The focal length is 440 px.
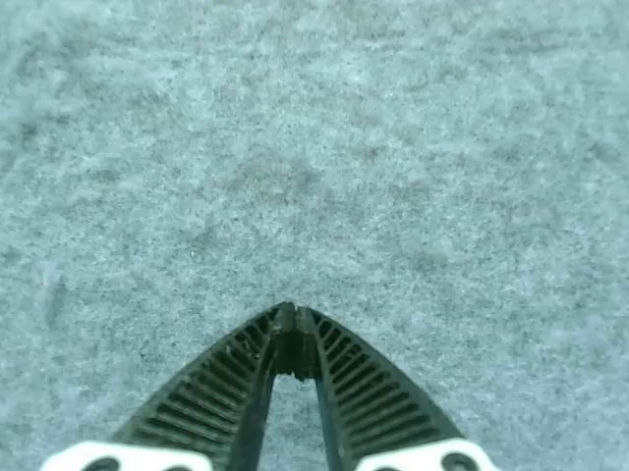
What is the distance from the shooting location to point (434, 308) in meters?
0.15

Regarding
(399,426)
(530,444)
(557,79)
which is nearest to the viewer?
(399,426)

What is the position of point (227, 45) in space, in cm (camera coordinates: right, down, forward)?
(-3.7, -7.1, 16.6)

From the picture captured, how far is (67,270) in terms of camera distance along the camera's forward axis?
152 millimetres

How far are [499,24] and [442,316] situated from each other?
0.360ft

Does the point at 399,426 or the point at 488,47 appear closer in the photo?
the point at 399,426

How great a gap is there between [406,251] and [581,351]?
0.06m

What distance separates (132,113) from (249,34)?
0.05 meters

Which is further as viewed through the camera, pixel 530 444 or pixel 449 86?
pixel 449 86

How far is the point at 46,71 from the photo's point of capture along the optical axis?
0.17m

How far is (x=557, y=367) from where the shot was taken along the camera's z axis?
0.467ft

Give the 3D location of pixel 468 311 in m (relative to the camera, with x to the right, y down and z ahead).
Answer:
(0.046, 0.025, 0.146)

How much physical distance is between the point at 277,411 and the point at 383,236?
67mm

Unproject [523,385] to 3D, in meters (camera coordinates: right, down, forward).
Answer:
(0.062, 0.048, 0.142)

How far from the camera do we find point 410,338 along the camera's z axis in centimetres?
14.5

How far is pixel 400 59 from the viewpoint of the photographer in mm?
163

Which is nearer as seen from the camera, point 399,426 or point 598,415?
point 399,426

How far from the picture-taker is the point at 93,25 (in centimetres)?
16.9

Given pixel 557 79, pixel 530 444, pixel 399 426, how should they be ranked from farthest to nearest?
1. pixel 557 79
2. pixel 530 444
3. pixel 399 426

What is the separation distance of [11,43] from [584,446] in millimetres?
248

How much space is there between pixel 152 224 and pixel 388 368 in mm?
99

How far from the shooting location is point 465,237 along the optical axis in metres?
0.15

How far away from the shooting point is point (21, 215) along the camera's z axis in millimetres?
156
